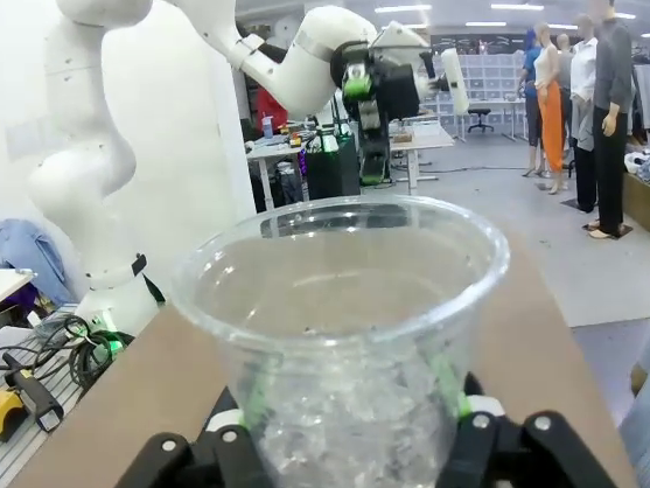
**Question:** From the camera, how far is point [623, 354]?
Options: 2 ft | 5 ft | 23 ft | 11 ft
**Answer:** 5 ft

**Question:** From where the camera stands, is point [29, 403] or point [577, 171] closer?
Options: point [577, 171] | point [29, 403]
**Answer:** point [29, 403]

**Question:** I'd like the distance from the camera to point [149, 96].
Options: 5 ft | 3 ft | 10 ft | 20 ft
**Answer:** 5 ft

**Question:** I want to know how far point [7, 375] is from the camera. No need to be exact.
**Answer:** 2 ft

